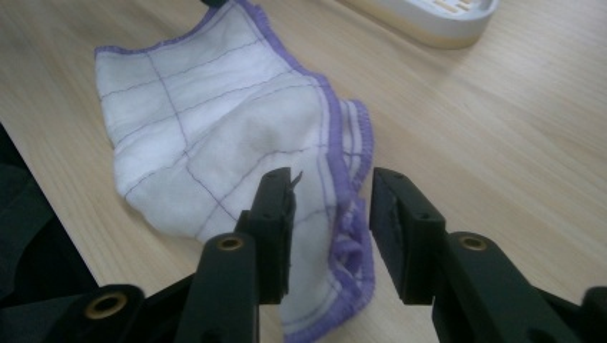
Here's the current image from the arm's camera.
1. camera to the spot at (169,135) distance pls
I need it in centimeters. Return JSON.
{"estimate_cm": 19}
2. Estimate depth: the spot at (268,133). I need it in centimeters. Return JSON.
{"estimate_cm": 16}
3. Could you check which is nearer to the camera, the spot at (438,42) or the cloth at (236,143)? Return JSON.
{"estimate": "cloth at (236,143)"}
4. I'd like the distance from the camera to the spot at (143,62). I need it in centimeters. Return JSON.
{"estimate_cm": 24}
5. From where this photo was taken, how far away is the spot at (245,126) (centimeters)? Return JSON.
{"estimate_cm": 16}
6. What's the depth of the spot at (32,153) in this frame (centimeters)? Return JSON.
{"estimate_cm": 20}
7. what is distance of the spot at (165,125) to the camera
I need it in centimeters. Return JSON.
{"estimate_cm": 20}
